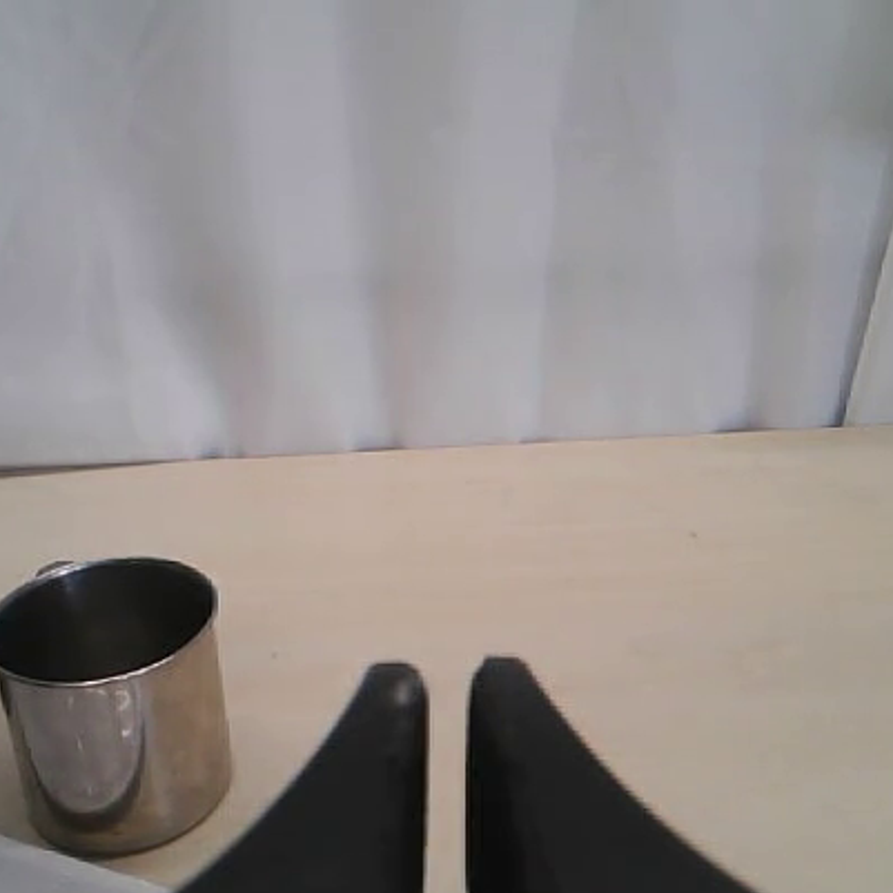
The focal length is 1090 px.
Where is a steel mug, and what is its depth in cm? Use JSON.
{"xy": [103, 655], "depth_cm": 44.2}
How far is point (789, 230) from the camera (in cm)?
68.0
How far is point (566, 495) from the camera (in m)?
0.663
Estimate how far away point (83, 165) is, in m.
0.636
